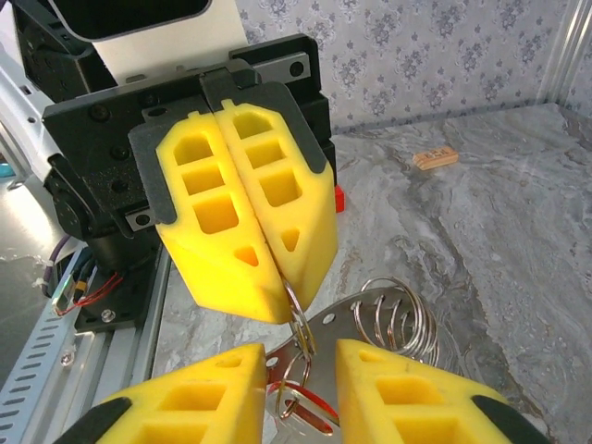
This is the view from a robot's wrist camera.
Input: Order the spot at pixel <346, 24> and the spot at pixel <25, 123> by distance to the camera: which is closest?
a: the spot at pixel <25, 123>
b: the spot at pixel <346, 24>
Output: a
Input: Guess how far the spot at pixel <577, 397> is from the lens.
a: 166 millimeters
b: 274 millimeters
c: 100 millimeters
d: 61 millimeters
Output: b
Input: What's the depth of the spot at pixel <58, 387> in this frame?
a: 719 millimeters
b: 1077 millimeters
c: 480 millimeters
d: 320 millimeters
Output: d
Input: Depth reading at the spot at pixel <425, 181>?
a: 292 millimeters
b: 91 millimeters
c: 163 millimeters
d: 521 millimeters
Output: d
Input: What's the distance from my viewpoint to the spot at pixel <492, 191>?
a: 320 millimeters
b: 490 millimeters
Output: b
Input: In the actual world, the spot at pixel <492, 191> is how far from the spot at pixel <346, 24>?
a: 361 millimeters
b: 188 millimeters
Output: a
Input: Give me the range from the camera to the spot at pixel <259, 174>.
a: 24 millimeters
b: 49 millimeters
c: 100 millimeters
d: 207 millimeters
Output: c
